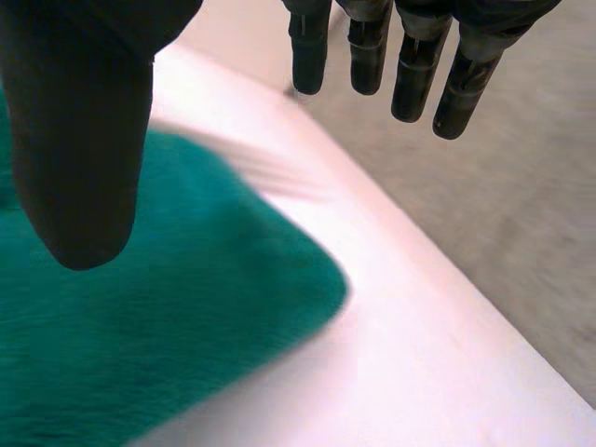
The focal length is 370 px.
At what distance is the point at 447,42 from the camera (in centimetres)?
69.0

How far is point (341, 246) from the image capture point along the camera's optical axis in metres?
0.422

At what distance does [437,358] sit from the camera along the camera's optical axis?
1.181ft

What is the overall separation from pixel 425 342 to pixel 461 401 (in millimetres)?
60

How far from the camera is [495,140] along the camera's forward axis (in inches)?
24.69

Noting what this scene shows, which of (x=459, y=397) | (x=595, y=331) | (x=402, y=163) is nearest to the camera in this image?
(x=459, y=397)

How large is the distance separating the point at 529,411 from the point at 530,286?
240 millimetres

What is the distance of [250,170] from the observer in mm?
428

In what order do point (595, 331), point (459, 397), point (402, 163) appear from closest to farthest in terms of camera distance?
1. point (459, 397)
2. point (595, 331)
3. point (402, 163)

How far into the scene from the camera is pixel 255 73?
833 millimetres

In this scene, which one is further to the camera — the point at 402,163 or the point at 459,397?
the point at 402,163

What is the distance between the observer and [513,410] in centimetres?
38.1

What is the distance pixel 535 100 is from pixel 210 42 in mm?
601

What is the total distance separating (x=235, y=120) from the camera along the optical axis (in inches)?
21.19

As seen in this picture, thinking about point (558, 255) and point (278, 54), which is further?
point (278, 54)

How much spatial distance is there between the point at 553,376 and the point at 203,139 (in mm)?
584

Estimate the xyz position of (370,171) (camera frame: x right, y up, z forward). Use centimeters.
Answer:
(16.0, 10.3, 78.0)

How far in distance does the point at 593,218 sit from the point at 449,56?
373 millimetres

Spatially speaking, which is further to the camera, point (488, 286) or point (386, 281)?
point (488, 286)

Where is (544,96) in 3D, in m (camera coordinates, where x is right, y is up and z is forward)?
(0.401, 0.200, 0.584)

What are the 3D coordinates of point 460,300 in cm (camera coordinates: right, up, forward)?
(24.1, -11.6, 53.1)

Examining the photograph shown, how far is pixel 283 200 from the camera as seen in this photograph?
0.421 m

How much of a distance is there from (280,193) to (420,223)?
376mm
